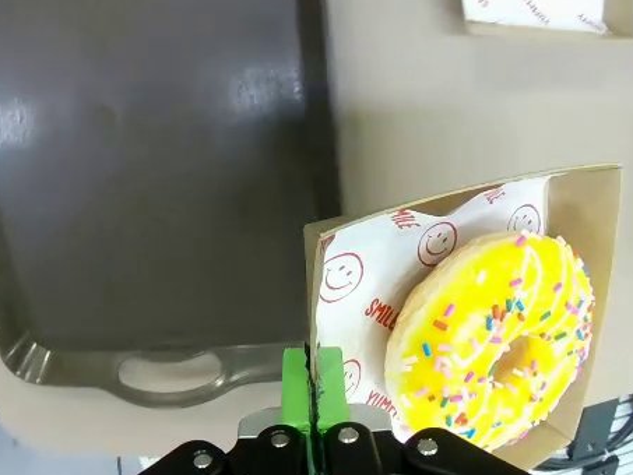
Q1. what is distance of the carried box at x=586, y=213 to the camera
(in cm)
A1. 17.2 centimetres

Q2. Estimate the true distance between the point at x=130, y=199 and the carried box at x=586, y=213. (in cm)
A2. 28.3 centimetres

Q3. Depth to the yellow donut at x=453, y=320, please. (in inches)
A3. 6.1 inches

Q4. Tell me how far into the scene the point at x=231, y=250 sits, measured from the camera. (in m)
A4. 0.349 metres

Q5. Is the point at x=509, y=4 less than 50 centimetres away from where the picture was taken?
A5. Yes

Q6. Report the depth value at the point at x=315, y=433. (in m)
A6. 0.116 metres

